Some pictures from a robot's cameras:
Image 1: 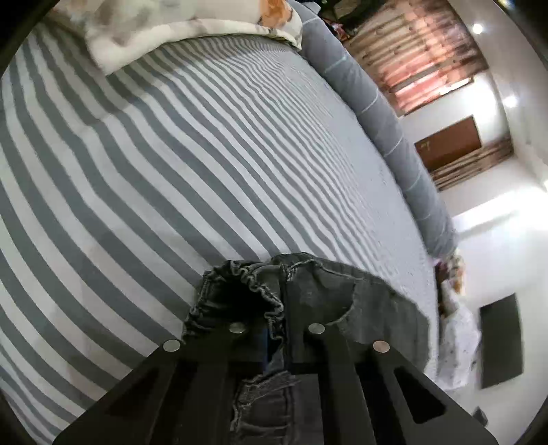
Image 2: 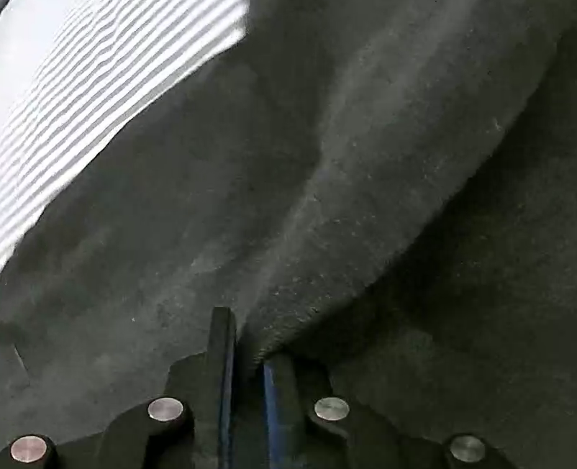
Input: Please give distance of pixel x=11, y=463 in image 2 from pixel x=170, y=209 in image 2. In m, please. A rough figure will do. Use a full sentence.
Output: The direct distance between pixel x=11, y=463 in image 2 and pixel x=170, y=209 in image 2 works out to 0.16 meters.
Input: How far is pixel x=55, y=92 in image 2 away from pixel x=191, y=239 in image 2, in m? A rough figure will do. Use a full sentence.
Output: A string stretched from pixel x=55, y=92 in image 2 to pixel x=191, y=239 in image 2 would measure 0.29 meters.
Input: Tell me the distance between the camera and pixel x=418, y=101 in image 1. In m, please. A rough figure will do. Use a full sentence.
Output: The estimated depth of pixel x=418, y=101 in image 1 from the camera is 2.10 meters.
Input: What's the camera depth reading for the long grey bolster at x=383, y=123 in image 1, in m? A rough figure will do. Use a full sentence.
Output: The z-distance from the camera to the long grey bolster at x=383, y=123 in image 1 is 0.62 meters.
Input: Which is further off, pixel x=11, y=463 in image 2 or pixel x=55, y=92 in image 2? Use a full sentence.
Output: Of pixel x=11, y=463 in image 2 and pixel x=55, y=92 in image 2, the one sitting further away is pixel x=55, y=92 in image 2.
